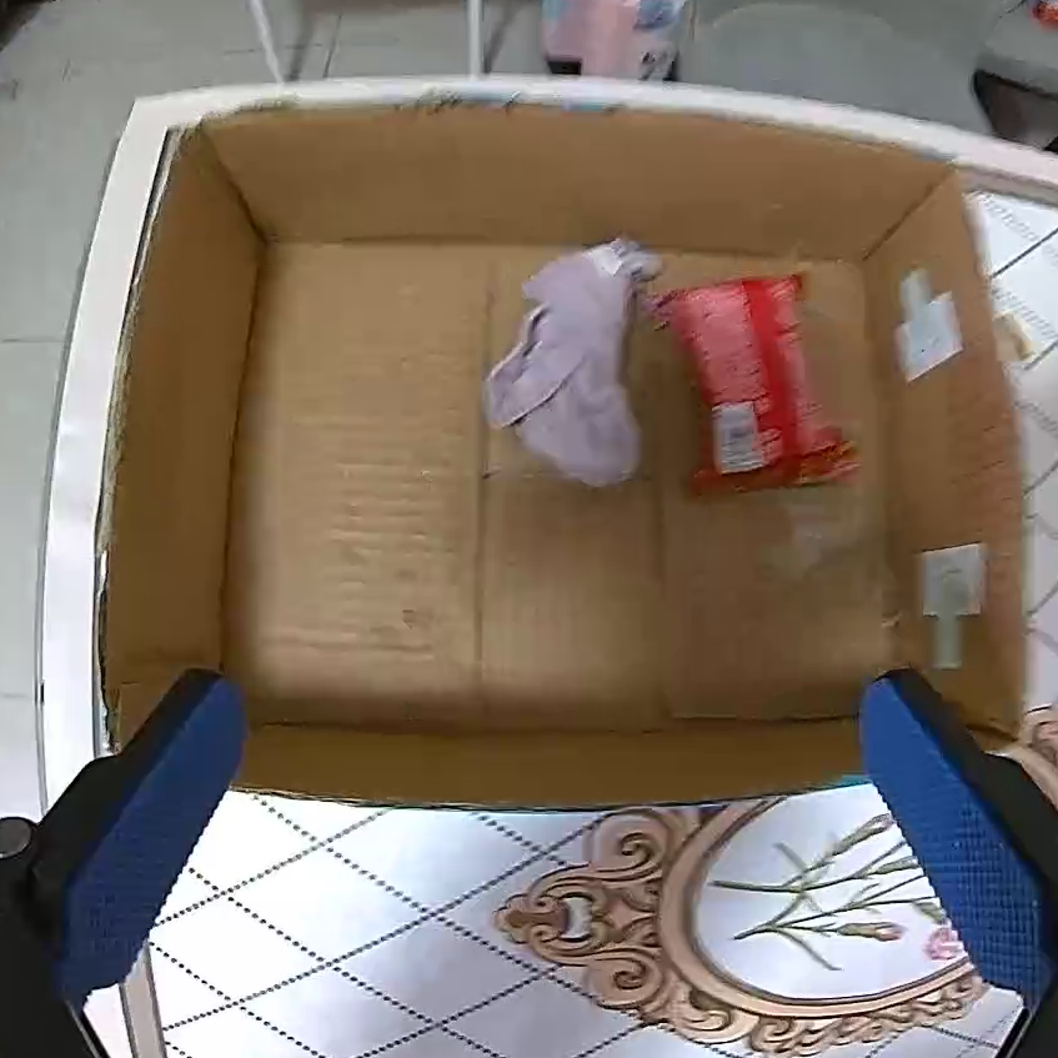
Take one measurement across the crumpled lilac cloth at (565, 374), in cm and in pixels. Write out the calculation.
Real size ≈ 9.9 cm
Opposite edges: (557, 474), (576, 252)
Size in the image = √((576 − 557)² + (474 − 252)²) = 223 px
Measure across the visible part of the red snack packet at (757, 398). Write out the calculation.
Real size ≈ 9.7 cm
Opposite edges: (732, 280), (777, 488)
Size in the image = √((777 − 732)² + (488 − 280)²) = 213 px
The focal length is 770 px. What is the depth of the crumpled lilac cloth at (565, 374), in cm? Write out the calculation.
Distance = focal length × real size / size in the image = 770 × 9.9 / 223 = 34.2 cm
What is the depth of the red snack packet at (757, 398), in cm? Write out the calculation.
Distance = focal length × real size / size in the image = 770 × 9.7 / 213 = 35.1 cm
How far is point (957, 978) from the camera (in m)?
0.312
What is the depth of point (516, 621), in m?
0.334
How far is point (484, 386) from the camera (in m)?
0.356
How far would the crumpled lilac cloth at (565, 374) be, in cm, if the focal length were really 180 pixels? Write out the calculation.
Distance = focal length × real size / size in the image = 180 × 9.9 / 223 = 8.0 cm
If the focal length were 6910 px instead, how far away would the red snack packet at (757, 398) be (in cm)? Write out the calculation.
Distance = focal length × real size / size in the image = 6910 × 9.7 / 213 = 314.7 cm
